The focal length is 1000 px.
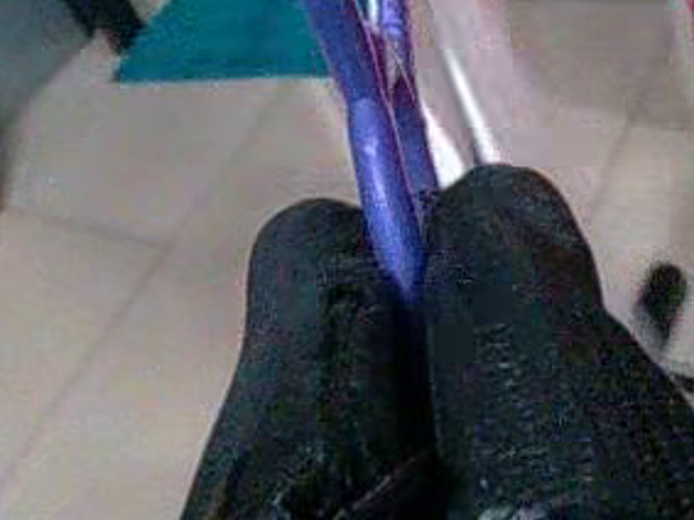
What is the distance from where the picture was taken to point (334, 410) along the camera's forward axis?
2.60 inches

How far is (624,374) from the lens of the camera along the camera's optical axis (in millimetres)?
69

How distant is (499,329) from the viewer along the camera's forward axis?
70 millimetres

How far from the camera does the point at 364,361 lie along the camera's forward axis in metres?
0.071

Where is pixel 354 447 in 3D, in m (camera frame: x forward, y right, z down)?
(0.065, 0.001, 0.012)

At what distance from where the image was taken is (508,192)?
0.088 m

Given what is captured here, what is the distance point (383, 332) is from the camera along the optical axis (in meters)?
0.074

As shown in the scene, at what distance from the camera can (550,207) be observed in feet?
0.296

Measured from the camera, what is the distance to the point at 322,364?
0.069 meters

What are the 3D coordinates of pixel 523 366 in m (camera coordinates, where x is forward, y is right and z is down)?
(0.067, 0.012, 0.007)

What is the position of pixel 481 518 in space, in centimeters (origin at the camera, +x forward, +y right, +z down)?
(6.1, 0.8, 1.5)

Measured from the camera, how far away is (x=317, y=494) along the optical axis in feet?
0.204
